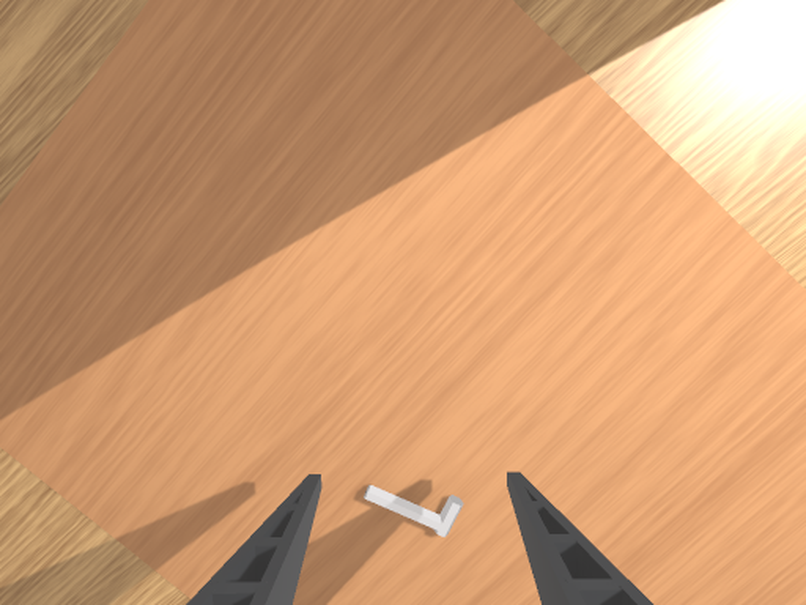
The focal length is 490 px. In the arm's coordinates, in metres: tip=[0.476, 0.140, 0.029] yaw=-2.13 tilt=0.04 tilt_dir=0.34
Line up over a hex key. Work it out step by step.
Hex key: at (417, 511)
Going straight down, the gripper lands at: (415, 437)
Offset right in the picture ≈ 0.001 m
Offset up in the picture ≈ -0.031 m
Picture right, in the arm's axes = (cos(yaw), sin(yaw)) = (cos(-2.13), sin(-2.13)) = (-0.531, -0.848)
Picture up, in the arm's axes = (-sin(yaw), cos(yaw)) = (0.848, -0.531)
Move = offset right · picture right + offset up · picture up = 0.001 · (-0.531, -0.848) + (-0.031) · (0.848, -0.531) = (-0.027, 0.016) m
New position = tip + move = (0.476, 0.140) + (-0.027, 0.016) = (0.449, 0.156) m
Distance to move = √((-0.027)² + 0.016²) = 0.031 m
Lined up to begin with (within 0.02 m)? 0.031 ≥ 0.02, so no
